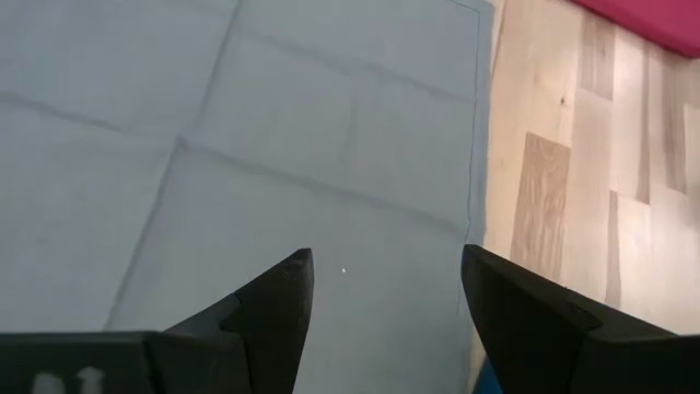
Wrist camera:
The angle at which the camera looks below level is 69°.
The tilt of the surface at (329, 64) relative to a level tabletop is 0°.
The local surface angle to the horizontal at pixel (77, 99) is 0°.
